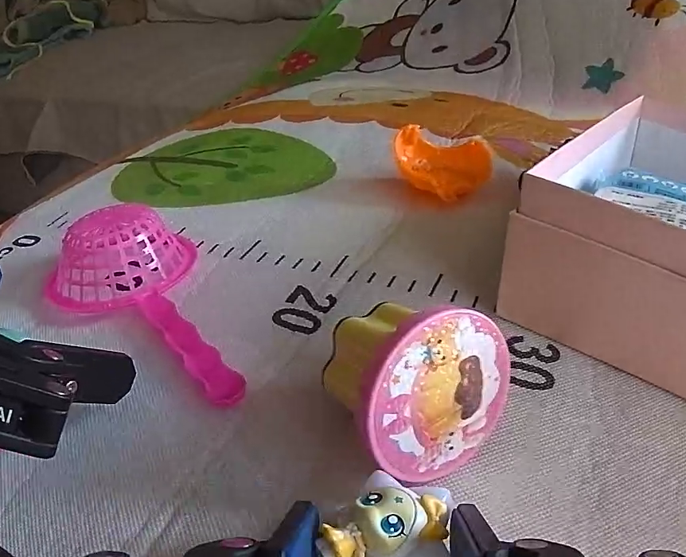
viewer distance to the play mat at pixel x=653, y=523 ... 6.3 inches
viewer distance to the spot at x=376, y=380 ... 6.2 inches
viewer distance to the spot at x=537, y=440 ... 7.7 inches
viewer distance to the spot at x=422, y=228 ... 12.7 inches
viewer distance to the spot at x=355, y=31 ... 33.0 inches
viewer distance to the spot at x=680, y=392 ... 8.1 inches
